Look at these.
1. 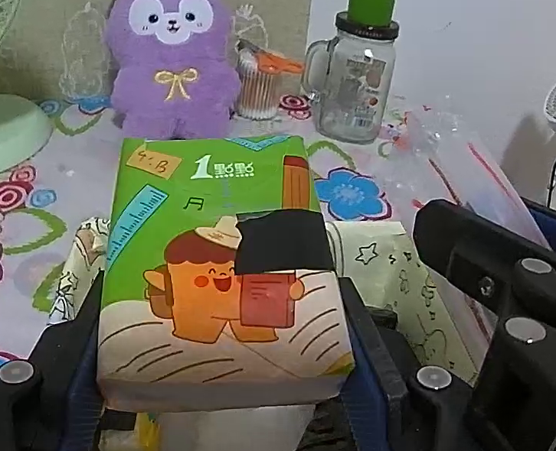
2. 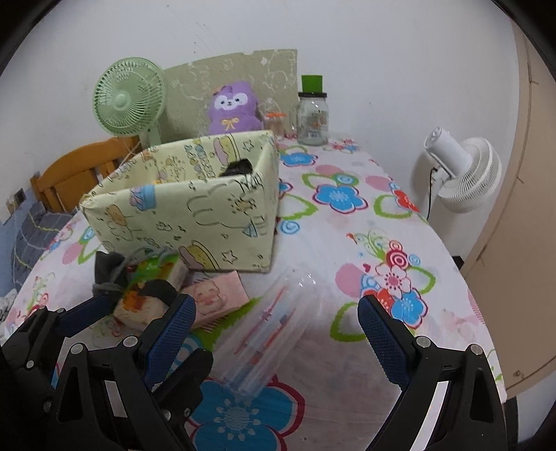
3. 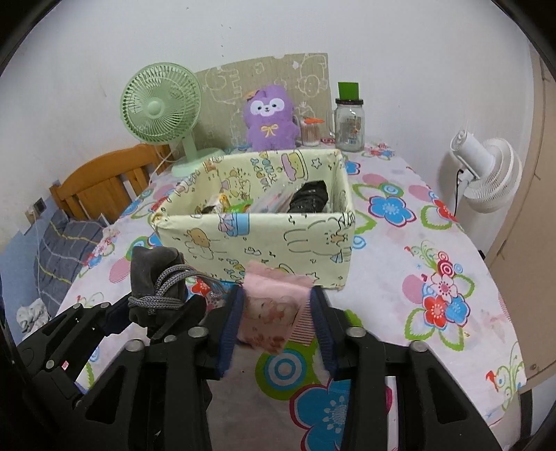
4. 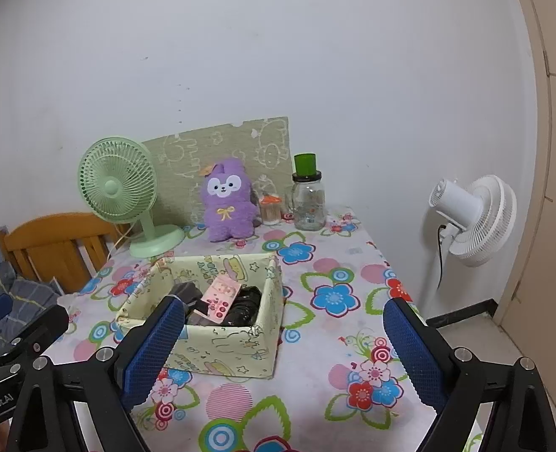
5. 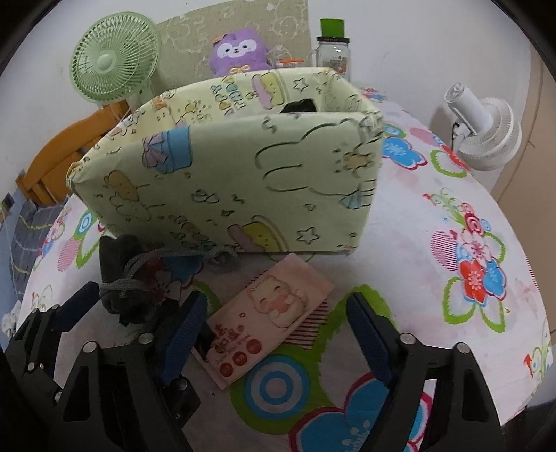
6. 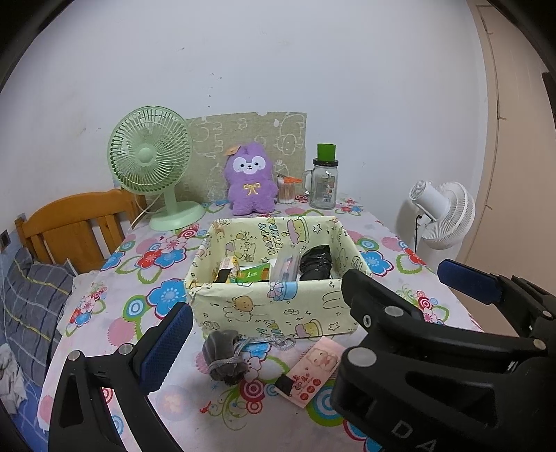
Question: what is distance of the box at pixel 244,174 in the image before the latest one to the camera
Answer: Approx. 9.3 cm.

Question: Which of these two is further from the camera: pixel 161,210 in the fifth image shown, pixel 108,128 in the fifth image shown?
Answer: Pixel 108,128 in the fifth image shown.

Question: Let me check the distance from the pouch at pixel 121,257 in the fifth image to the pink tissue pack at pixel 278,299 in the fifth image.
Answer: Approx. 10.5 cm.

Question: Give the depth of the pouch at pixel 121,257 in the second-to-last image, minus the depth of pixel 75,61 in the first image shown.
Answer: -42.6 cm.

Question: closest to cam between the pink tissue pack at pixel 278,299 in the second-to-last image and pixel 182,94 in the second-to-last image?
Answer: The pink tissue pack at pixel 278,299 in the second-to-last image.

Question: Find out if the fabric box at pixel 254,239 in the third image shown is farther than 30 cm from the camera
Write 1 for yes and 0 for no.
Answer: 0

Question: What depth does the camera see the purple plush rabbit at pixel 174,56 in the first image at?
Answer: Approx. 45.4 cm.

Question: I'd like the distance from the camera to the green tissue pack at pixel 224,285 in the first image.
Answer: Approx. 9.9 cm.

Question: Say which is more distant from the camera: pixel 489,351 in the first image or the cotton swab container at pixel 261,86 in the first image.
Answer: The cotton swab container at pixel 261,86 in the first image.

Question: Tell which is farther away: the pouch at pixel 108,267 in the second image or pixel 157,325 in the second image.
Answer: The pouch at pixel 108,267 in the second image.

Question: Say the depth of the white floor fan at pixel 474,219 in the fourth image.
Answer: Approx. 59.2 cm.

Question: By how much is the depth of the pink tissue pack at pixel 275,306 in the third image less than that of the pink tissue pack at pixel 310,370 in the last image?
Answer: 7.9 cm.

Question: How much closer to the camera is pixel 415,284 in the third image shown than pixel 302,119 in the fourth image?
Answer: 47.9 cm.

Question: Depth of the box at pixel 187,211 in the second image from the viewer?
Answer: Approx. 15.5 cm.

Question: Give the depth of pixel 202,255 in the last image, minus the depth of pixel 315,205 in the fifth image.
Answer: 14.2 cm.

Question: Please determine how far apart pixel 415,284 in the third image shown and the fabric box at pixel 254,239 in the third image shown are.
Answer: Approx. 18.7 cm.

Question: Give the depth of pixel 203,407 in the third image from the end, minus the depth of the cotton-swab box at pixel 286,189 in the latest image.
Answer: -37.7 cm.

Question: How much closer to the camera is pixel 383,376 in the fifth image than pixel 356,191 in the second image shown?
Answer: 25.5 cm.

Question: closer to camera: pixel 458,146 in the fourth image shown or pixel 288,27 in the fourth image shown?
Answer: Pixel 288,27 in the fourth image shown.

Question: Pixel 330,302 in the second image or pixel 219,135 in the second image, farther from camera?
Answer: Pixel 219,135 in the second image.

